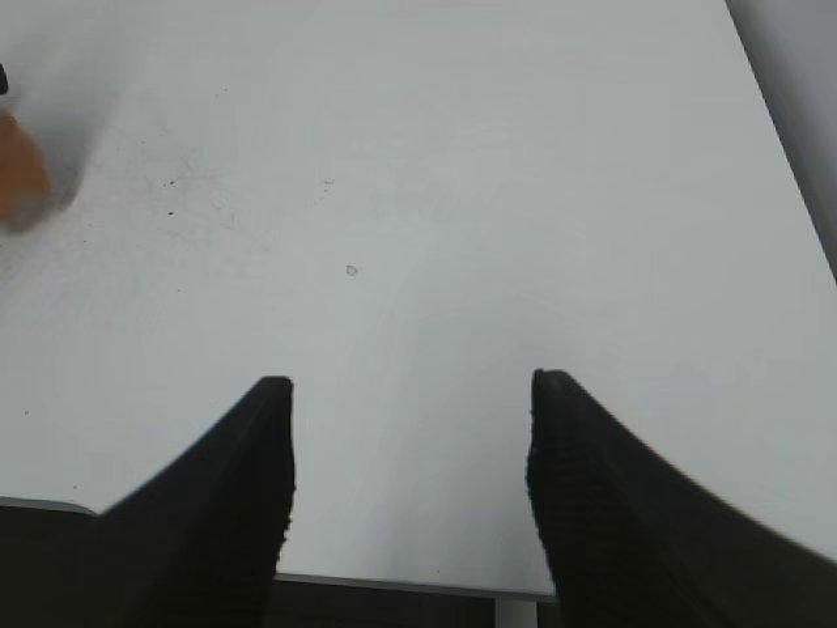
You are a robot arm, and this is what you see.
> right of the claw: the bottle at pixel column 20, row 172? Yes or no?
no
